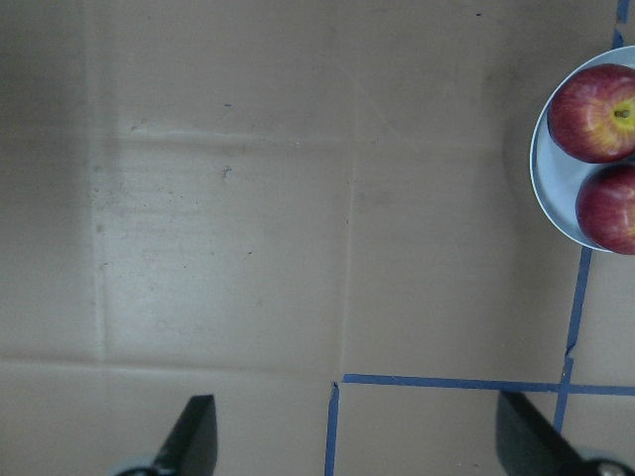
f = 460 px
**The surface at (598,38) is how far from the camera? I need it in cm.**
40.9 cm

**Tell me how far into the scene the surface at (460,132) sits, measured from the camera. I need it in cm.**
42.7 cm

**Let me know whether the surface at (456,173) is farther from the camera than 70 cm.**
No

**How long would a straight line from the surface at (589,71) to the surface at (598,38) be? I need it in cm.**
7.6 cm

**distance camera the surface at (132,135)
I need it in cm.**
43.1 cm

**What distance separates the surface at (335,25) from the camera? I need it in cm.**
41.0 cm

